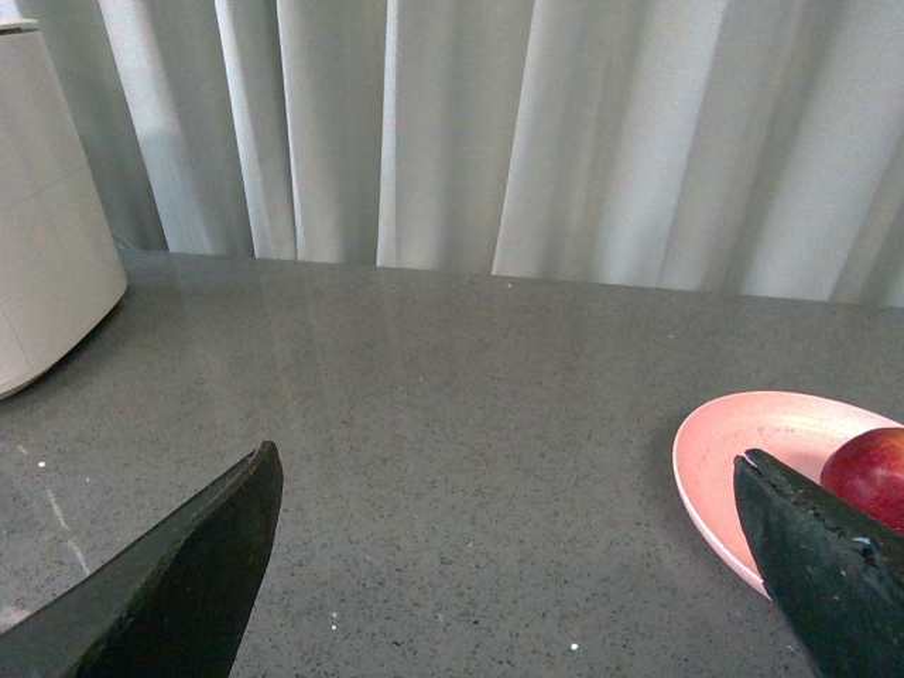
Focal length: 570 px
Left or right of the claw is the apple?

Right.

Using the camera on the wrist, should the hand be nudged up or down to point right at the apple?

Down.

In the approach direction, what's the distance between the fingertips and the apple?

18.7cm.

